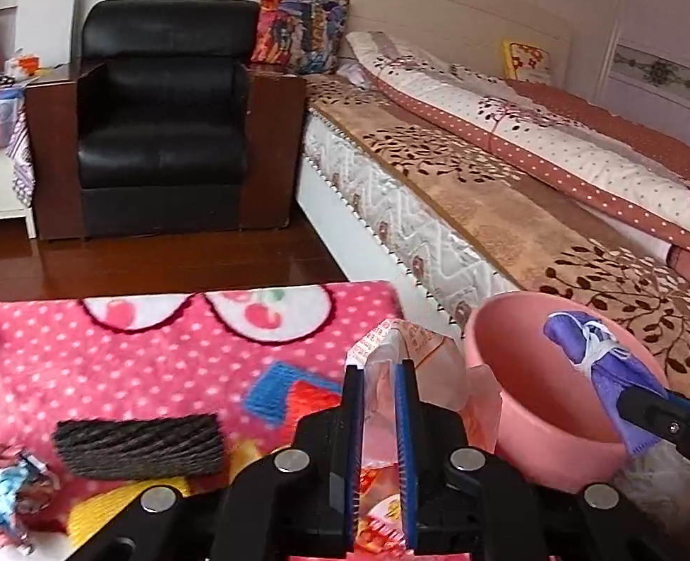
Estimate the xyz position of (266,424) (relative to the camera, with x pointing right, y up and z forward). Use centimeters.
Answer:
(-5.8, -10.6, 30.4)

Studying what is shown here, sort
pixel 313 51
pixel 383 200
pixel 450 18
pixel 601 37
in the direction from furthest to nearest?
1. pixel 601 37
2. pixel 450 18
3. pixel 313 51
4. pixel 383 200

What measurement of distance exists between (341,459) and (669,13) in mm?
3307

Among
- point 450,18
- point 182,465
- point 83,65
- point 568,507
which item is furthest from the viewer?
point 450,18

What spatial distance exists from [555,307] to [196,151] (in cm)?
115.0

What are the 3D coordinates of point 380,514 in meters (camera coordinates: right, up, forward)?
(0.017, -0.130, 0.217)

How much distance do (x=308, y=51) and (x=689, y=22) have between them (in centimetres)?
245.8

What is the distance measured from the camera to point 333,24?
1.600 metres

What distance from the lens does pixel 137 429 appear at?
197mm

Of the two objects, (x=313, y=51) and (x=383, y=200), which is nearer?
(x=383, y=200)

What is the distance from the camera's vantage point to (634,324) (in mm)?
464

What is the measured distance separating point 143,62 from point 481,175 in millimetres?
1386

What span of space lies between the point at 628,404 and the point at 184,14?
1.861 m

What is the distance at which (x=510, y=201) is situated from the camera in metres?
0.741

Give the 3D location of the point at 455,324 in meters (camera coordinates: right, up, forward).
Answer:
(0.196, -0.080, 0.759)

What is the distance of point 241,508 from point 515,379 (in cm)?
48.4

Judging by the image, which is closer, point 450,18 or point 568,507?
point 568,507

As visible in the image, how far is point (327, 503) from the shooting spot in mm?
72

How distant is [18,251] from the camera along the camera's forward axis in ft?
3.926

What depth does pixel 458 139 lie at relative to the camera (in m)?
1.067

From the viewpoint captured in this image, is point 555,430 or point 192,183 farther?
point 192,183

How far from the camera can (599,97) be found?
8.410 feet

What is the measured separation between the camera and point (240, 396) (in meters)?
0.322
